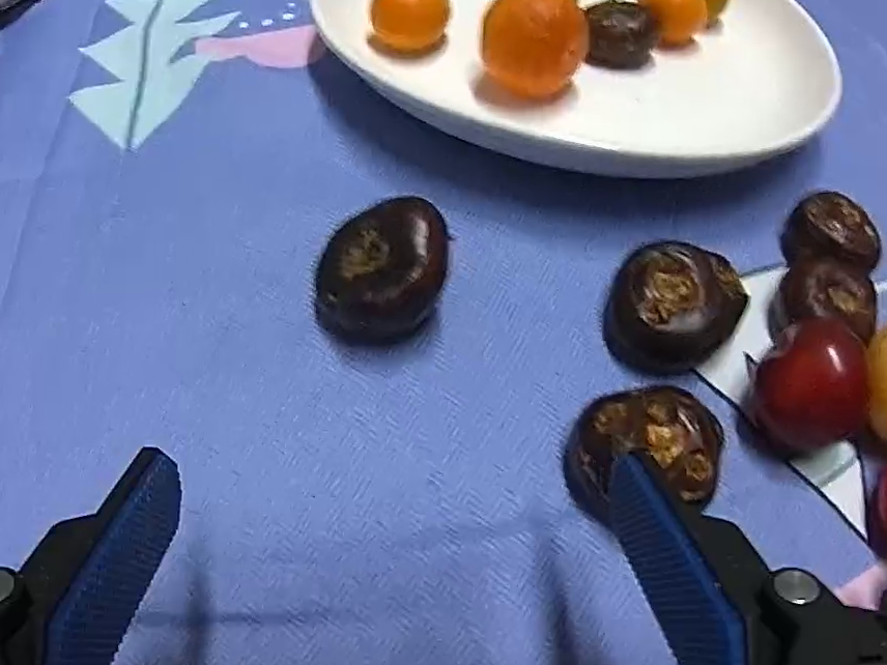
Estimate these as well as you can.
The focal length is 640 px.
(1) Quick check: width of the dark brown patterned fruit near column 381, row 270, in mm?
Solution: 39
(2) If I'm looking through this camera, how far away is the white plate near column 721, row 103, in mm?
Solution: 254
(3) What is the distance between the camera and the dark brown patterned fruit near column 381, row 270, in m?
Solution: 0.180
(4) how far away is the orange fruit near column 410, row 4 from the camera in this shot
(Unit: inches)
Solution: 10.0
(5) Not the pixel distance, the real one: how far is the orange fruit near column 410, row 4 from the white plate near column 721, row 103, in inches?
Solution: 5.8
